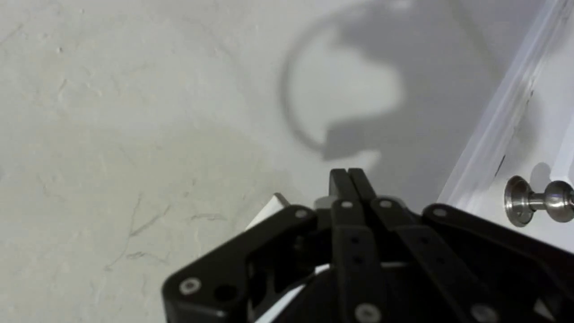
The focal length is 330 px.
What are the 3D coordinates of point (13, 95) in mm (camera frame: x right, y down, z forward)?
(-152, -37, 181)

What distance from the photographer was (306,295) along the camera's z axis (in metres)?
0.086

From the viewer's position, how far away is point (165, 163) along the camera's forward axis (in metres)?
0.218

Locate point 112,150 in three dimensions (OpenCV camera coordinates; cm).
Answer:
(-10.8, -0.8, 20.3)

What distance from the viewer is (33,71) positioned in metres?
0.187

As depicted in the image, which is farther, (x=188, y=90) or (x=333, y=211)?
(x=188, y=90)

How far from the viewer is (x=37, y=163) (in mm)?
183

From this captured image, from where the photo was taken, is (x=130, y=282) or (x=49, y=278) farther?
(x=130, y=282)

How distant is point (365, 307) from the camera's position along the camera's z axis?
0.232 ft

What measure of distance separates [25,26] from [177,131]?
0.100 metres

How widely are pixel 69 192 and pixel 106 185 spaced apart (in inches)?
0.74

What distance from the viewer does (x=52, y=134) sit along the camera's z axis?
188mm

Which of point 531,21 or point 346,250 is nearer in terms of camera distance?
point 346,250

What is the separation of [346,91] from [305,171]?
0.091 m

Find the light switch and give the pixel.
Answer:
(271,208)

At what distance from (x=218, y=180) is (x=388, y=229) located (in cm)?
15.2

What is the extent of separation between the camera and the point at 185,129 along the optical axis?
0.228 m

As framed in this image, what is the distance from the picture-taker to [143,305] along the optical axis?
20.5 cm
